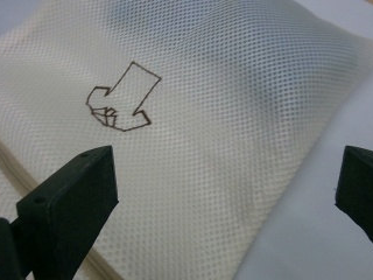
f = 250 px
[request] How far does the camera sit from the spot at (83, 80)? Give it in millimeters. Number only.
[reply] 226
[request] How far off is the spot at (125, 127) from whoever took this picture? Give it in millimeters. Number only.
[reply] 207
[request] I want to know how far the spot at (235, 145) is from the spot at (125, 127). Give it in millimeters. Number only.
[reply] 89
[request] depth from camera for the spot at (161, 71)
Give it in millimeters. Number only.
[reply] 221
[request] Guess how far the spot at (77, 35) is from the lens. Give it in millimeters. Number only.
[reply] 239
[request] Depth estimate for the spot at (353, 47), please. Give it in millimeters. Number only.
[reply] 210
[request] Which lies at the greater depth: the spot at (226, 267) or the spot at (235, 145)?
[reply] spot at (235, 145)
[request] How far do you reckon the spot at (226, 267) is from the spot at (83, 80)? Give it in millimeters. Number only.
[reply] 187
